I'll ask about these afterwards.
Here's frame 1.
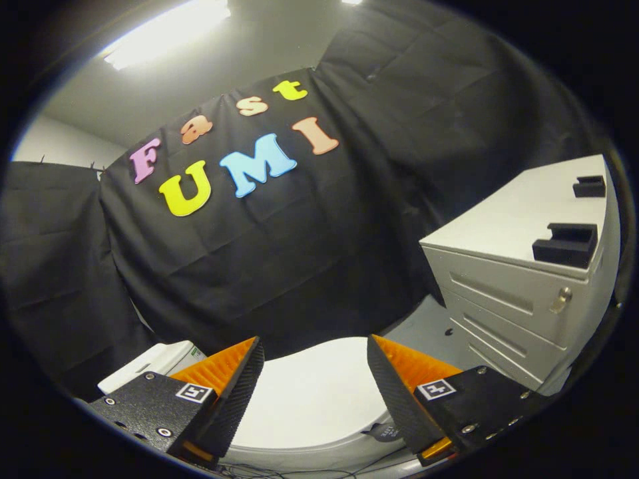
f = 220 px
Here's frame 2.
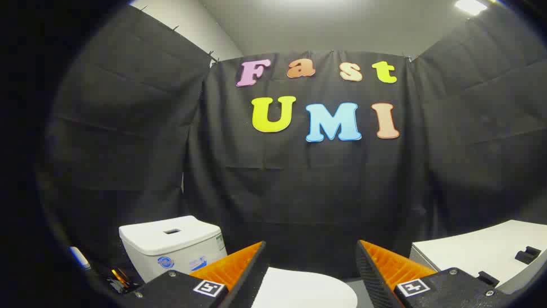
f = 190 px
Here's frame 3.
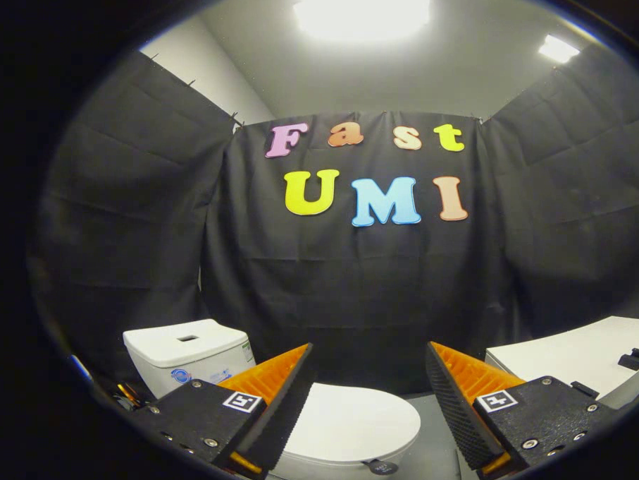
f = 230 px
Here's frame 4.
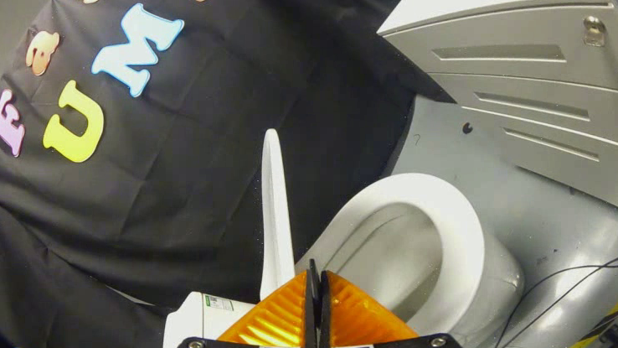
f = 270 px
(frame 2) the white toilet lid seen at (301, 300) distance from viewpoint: 340 mm
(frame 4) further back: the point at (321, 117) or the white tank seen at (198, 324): the point at (321, 117)
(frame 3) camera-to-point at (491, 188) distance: 976 mm
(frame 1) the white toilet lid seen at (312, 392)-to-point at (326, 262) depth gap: 774 mm
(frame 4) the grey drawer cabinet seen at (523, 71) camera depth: 227 mm
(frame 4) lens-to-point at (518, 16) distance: 155 mm
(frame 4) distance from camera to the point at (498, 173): 743 mm
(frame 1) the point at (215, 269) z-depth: 989 mm
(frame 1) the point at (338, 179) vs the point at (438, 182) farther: the point at (338, 179)
